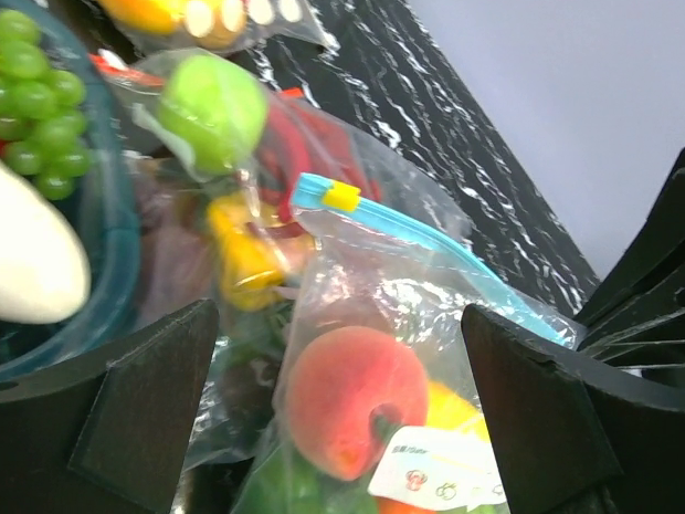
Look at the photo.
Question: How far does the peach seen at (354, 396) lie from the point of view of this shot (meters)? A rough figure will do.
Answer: 0.21

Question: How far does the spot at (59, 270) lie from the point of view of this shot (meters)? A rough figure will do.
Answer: 0.20

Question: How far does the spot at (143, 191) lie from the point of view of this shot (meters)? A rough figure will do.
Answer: 0.29

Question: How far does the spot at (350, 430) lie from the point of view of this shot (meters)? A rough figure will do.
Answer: 0.20

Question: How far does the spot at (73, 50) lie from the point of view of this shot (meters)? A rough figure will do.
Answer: 0.26

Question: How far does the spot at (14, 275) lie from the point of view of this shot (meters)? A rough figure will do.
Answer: 0.19

